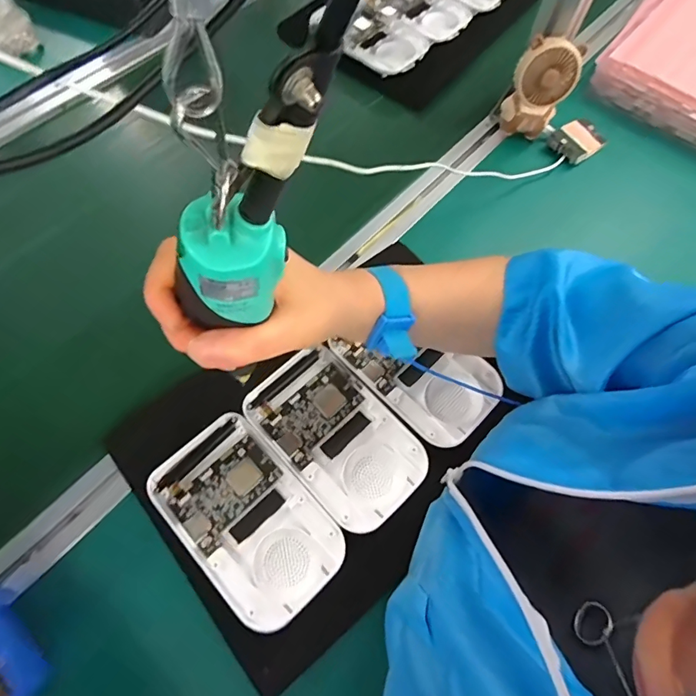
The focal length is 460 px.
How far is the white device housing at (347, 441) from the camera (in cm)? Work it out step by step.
Opposite edges: (271, 374), (402, 505)
Actual span: about 16.2 cm
Span in pixels = sqrt((402 - 271)^2 + (505 - 374)^2) = 185 px
Depth = focal length * actual span / span in pixels = 460 * 16.2 / 185 = 40.3 cm
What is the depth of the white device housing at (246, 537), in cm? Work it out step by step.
Opposite edges: (184, 447), (311, 600)
Actual span: about 16.1 cm
Span in pixels = sqrt((311 - 184)^2 + (600 - 447)^2) = 199 px
Depth = focal length * actual span / span in pixels = 460 * 16.1 / 199 = 37.2 cm
